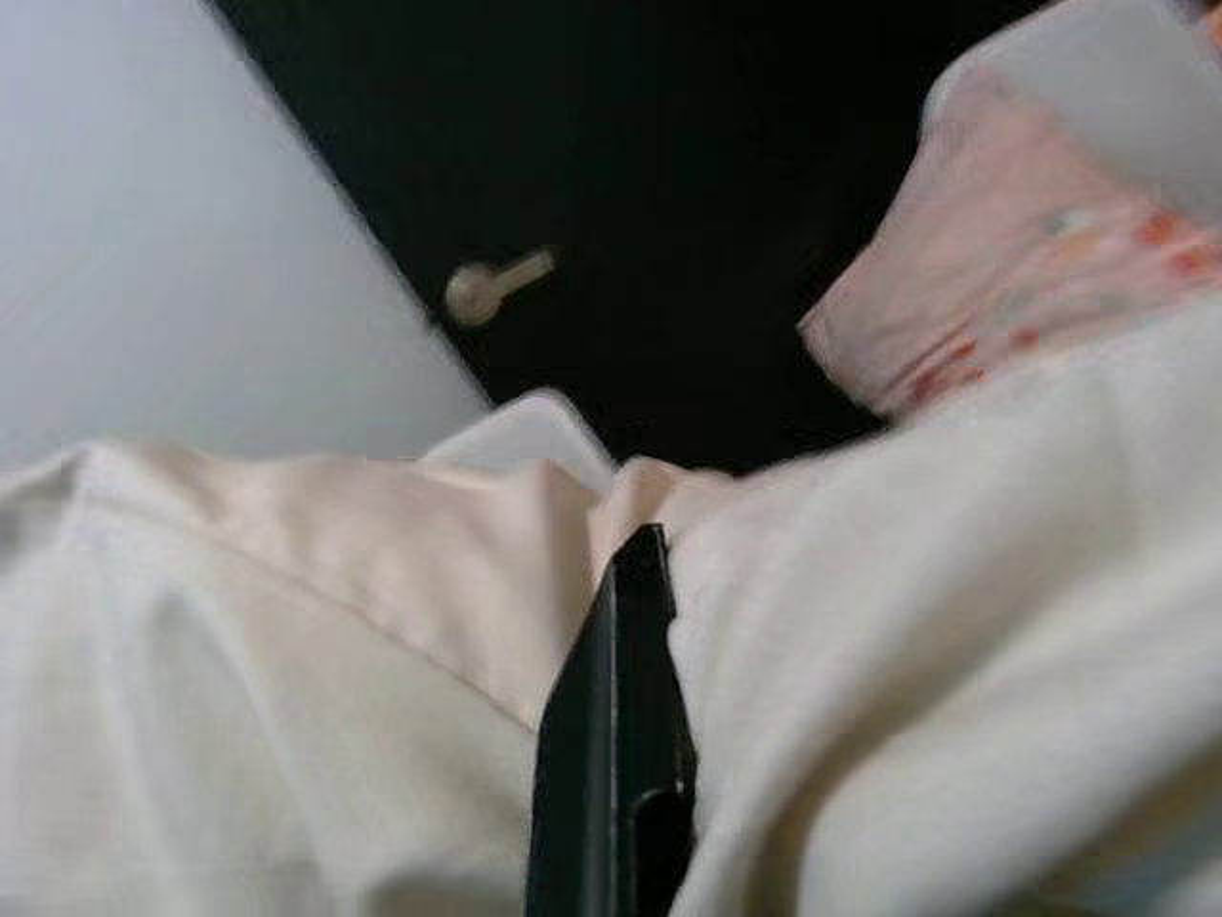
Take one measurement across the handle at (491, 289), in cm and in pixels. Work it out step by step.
Real span ≈ 12.5 cm
Edge pixels: (443, 301), (540, 279)
Apparent span = √((540 - 443)² + (301 - 279)²) = 99 px
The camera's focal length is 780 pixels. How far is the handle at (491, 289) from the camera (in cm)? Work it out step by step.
Distance = focal length · real span / apparent span = 780 · 12.5 / 99 = 98.5 cm
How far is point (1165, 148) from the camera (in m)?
0.872
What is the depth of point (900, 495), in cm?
7.1
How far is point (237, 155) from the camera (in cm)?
86.3
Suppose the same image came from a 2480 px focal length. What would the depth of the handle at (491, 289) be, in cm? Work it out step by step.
Distance = focal length · real span / apparent span = 2480 · 12.5 / 99 = 313.1 cm
